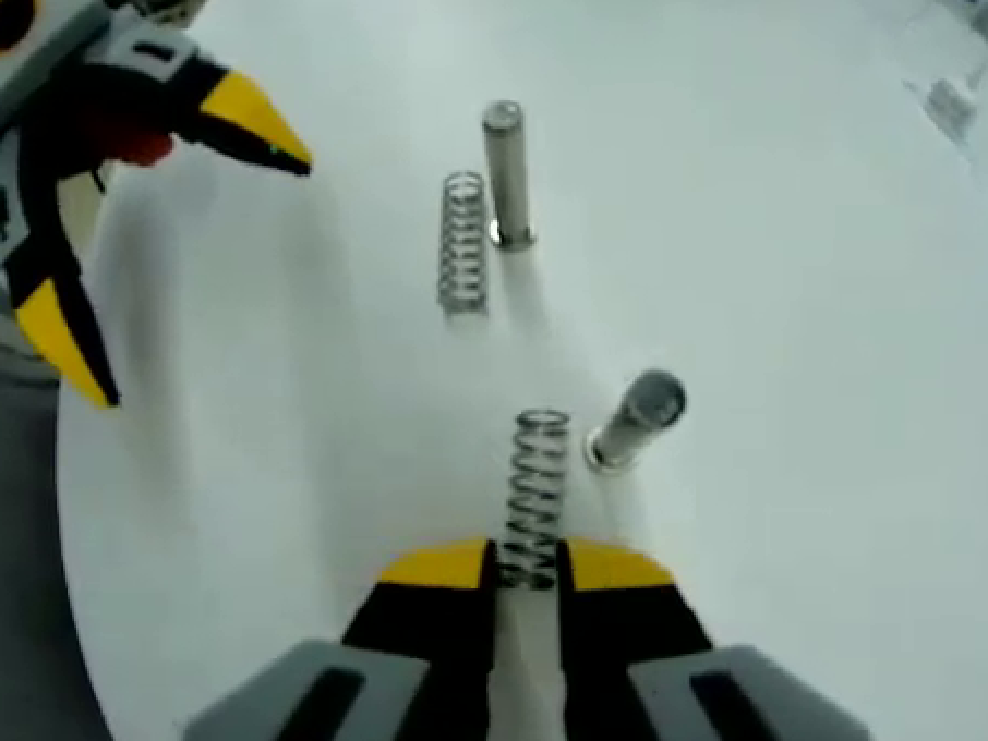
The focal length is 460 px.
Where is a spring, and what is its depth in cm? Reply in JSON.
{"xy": [544, 430], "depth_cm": 13.6}
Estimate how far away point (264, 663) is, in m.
0.101
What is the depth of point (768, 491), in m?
0.124
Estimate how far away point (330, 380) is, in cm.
14.3
